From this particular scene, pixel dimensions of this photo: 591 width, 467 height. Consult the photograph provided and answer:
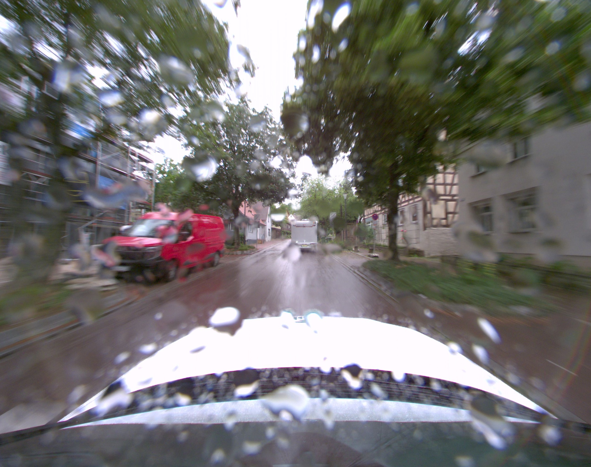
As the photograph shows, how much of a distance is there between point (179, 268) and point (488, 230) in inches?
494

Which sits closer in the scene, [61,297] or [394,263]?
[61,297]

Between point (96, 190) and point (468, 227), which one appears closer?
point (468, 227)

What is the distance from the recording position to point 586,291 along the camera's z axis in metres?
5.09

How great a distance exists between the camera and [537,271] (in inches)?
244

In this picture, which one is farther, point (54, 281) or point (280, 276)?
point (280, 276)

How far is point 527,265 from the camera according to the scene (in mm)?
7173

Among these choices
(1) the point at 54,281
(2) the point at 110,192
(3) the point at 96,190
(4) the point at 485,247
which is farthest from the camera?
(3) the point at 96,190

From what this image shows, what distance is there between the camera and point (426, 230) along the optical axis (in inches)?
541

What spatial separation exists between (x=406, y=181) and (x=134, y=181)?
2068 cm

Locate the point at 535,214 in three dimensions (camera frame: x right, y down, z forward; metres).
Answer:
(7.97, -0.60, 7.46)

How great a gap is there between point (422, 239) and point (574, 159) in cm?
793

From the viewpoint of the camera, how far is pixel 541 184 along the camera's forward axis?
7.22 meters

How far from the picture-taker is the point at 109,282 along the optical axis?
5.34 metres

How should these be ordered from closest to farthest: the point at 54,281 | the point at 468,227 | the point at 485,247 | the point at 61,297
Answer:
the point at 61,297 → the point at 54,281 → the point at 485,247 → the point at 468,227

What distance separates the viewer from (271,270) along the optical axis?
9.35 meters

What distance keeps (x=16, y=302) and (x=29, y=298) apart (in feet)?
0.70

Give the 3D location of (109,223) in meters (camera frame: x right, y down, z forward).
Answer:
(-4.77, -0.21, 5.55)

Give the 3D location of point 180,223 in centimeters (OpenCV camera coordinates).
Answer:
(-428, -30, 798)

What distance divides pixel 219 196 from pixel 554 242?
17.5 m

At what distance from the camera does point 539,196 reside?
7.30m

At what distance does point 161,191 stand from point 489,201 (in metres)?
26.2

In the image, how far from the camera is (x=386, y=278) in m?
6.36
